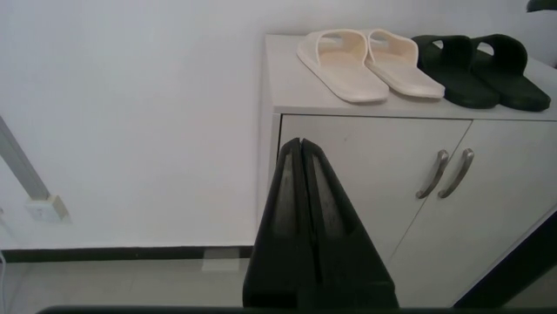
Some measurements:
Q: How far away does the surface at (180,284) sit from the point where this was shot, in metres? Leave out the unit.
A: 0.919
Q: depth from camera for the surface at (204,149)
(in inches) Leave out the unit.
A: 28.0
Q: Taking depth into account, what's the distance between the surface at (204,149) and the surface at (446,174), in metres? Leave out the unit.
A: 0.526
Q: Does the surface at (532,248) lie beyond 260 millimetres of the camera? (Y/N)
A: Y
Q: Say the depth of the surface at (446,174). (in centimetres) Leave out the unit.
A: 43.2
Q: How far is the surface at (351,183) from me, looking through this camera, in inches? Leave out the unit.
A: 16.6
